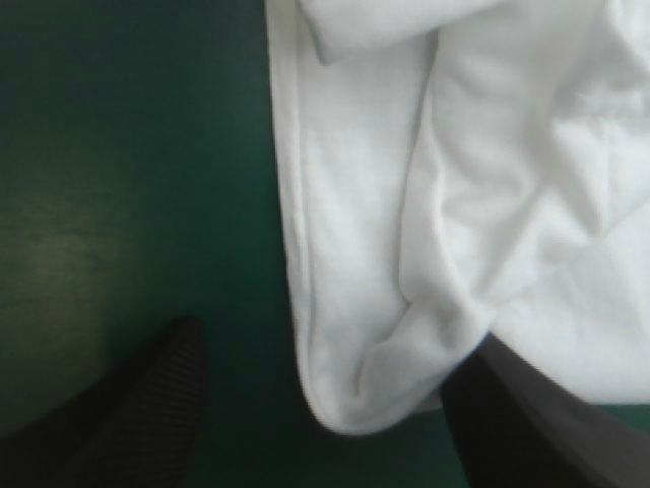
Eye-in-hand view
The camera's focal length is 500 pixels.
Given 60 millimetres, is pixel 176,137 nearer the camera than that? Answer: No
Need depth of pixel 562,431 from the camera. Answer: Close to 72 millimetres.
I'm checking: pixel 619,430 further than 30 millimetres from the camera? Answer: Yes
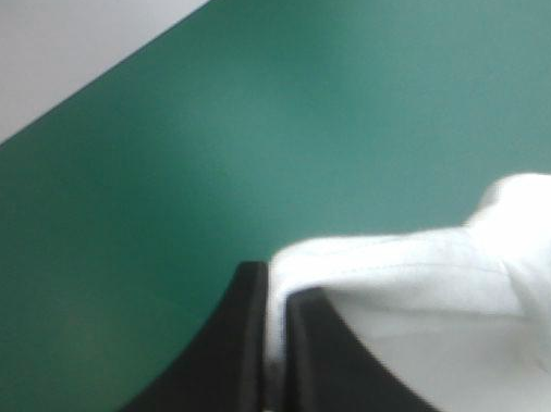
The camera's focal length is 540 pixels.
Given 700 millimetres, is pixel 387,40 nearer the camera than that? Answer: Yes
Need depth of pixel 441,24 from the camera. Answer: Close to 445 millimetres.
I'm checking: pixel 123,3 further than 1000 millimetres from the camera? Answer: Yes
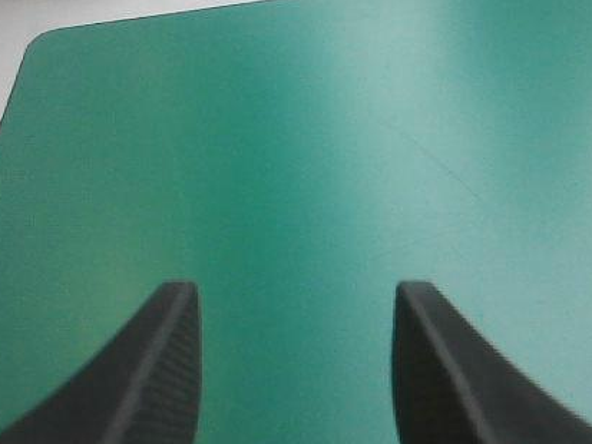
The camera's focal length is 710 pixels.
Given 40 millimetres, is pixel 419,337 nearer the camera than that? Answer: No
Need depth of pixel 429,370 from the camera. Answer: Close to 96 millimetres.
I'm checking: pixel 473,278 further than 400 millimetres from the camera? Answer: Yes
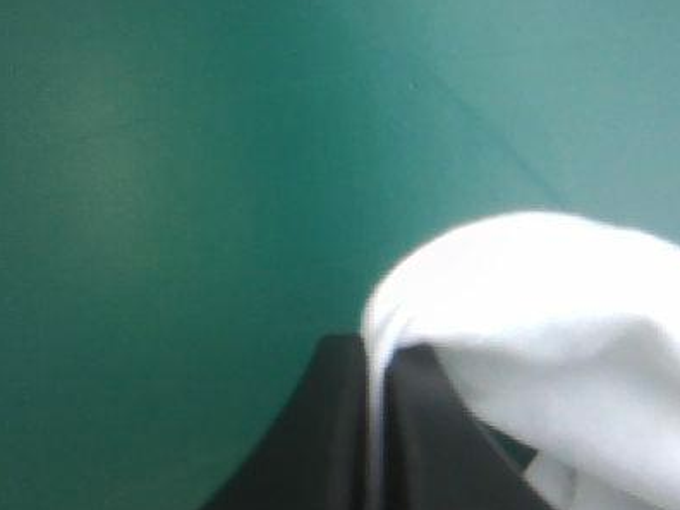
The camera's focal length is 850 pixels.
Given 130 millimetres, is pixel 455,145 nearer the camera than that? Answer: No
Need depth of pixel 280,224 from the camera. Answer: Close to 213 millimetres.
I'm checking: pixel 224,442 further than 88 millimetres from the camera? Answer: Yes
